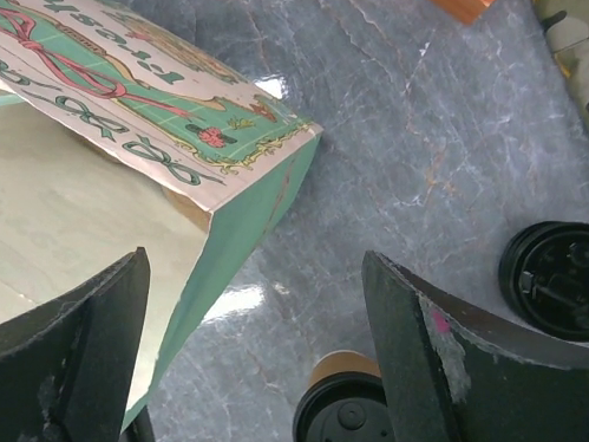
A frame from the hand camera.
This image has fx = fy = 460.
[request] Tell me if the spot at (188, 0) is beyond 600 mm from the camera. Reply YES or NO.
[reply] NO.
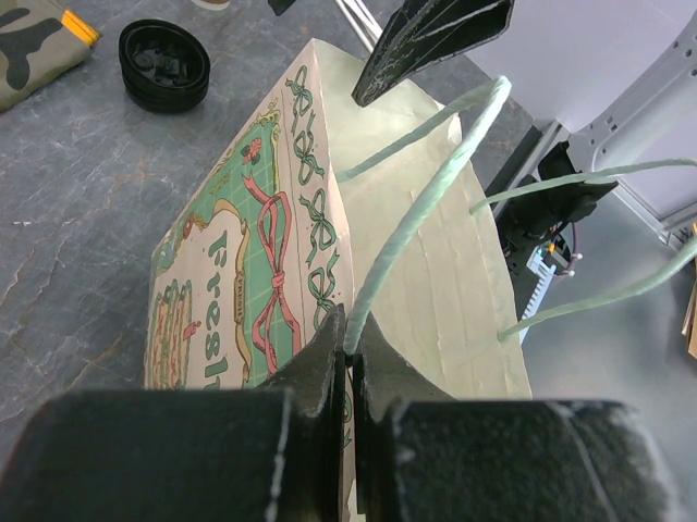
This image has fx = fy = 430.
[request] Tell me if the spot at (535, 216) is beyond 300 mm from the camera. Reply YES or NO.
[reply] YES.
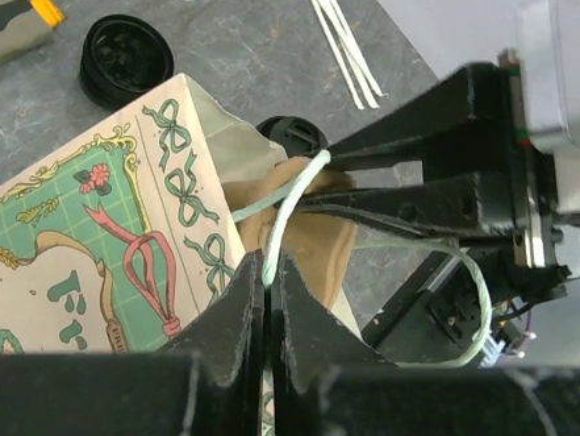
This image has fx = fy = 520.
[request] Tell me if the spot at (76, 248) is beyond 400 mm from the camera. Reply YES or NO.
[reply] NO.
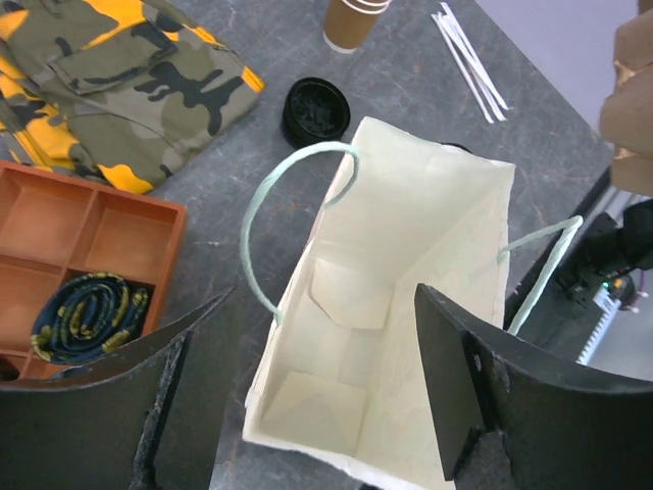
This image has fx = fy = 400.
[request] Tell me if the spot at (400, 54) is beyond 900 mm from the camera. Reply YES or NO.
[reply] NO.
